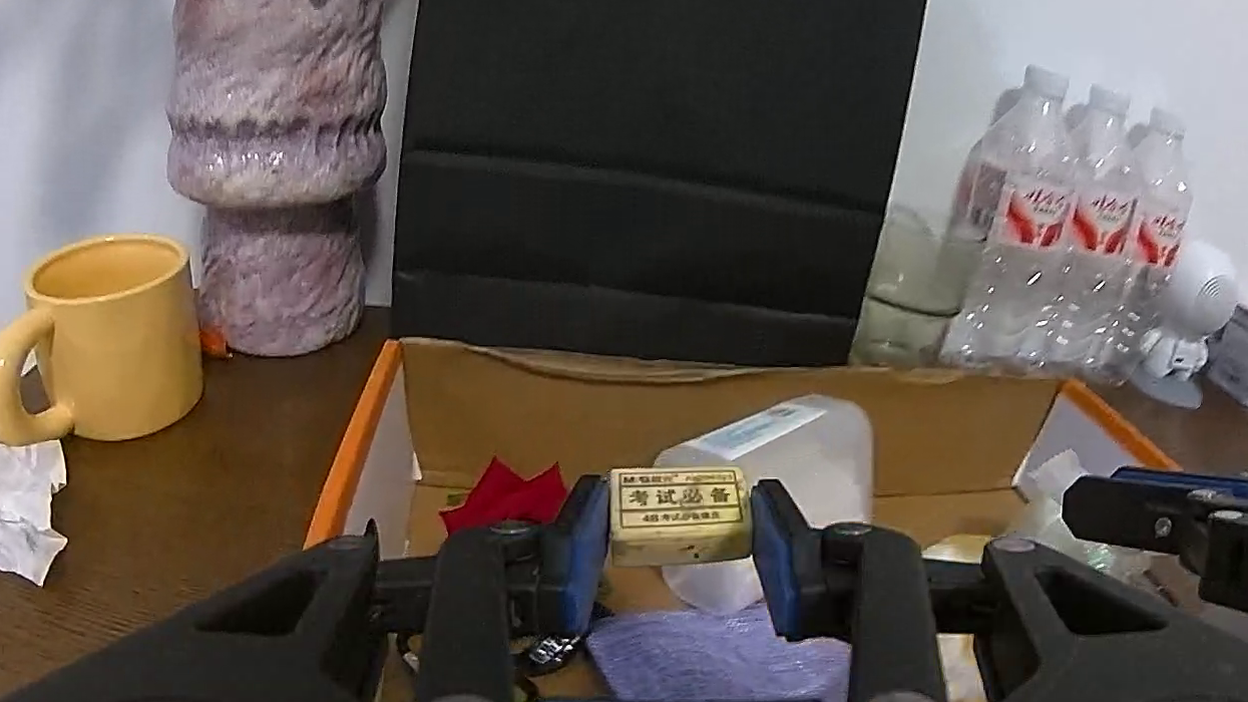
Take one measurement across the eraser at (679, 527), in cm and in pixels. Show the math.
Actual span ≈ 2.0 cm
Edges: (677, 467), (681, 565)
Apparent span = √((681 − 677)² + (565 − 467)²) = 98 px
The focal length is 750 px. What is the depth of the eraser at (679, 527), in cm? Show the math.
Distance = focal length × actual span / apparent span = 750 × 2.0 / 98 = 15.3 cm
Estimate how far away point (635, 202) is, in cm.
37.9
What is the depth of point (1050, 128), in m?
0.465
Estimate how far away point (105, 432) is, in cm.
28.3
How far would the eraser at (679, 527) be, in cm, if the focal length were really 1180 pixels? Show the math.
Distance = focal length × actual span / apparent span = 1180 × 2.0 / 98 = 24.1 cm
